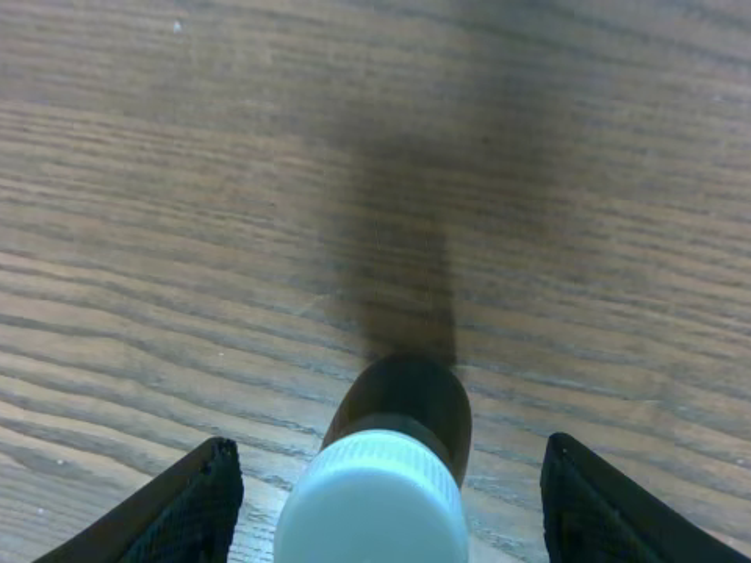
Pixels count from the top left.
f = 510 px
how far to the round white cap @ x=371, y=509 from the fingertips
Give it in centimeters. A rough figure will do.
2
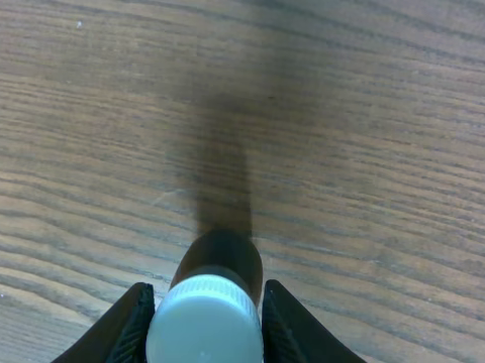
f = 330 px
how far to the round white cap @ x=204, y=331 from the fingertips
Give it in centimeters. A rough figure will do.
3
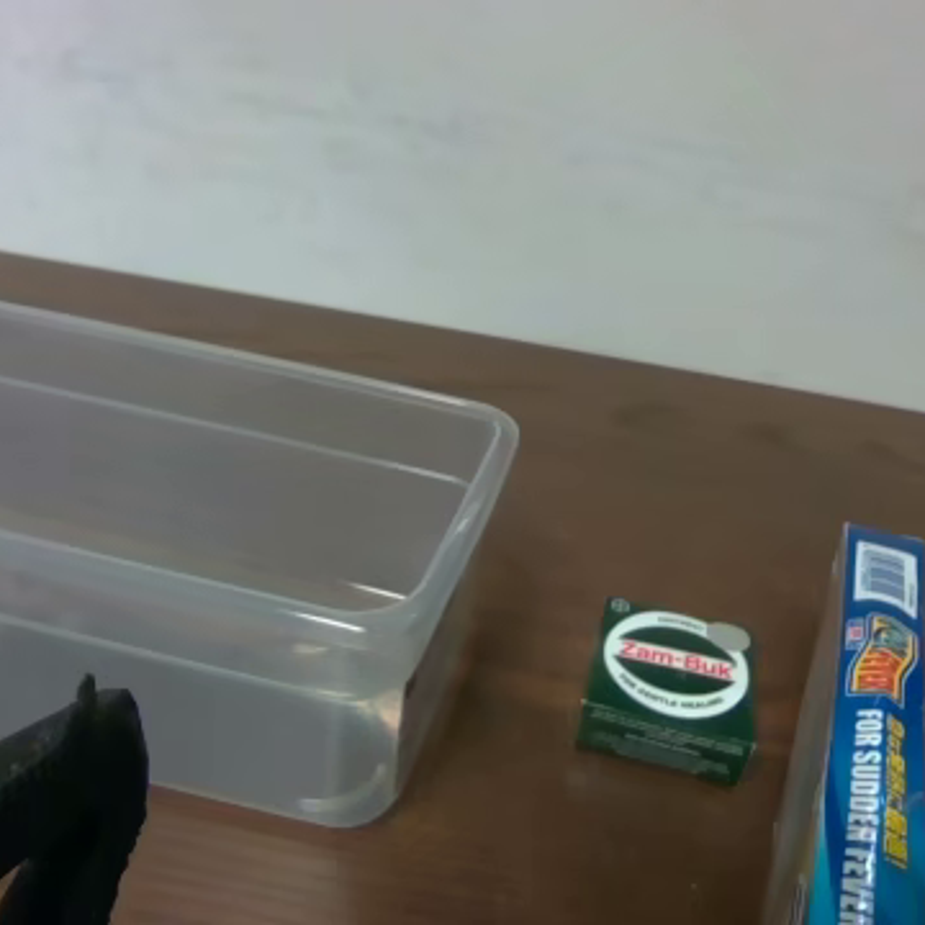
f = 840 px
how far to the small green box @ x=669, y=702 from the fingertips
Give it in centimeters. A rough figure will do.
22
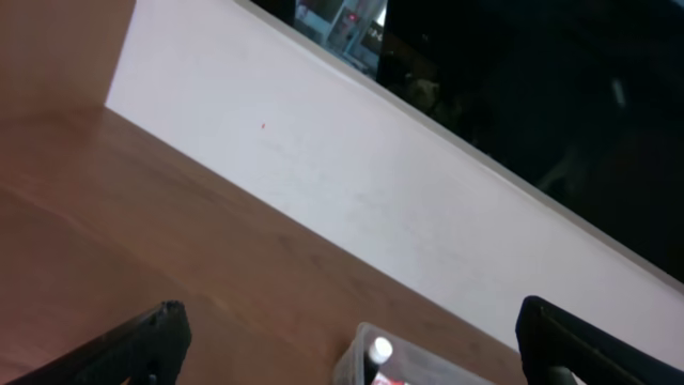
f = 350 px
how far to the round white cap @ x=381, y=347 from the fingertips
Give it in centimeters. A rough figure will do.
44
